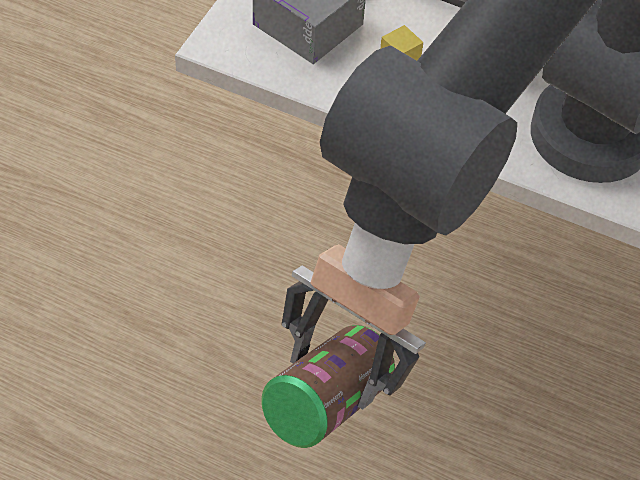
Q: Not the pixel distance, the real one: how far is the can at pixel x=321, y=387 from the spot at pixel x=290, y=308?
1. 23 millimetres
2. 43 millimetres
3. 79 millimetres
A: 3
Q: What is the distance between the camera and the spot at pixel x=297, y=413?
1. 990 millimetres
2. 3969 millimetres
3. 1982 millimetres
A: 1
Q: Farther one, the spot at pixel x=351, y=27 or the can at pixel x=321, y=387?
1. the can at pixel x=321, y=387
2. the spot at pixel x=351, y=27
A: 2
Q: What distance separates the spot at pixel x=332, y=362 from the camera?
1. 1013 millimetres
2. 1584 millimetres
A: 1
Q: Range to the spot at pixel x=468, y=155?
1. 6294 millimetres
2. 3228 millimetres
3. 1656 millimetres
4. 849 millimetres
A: 4
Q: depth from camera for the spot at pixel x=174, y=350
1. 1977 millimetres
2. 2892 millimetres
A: 1
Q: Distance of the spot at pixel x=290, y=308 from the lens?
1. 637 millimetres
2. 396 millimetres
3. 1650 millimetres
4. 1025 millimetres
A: 4
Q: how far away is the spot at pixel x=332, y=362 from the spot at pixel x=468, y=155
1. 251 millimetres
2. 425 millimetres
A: 1
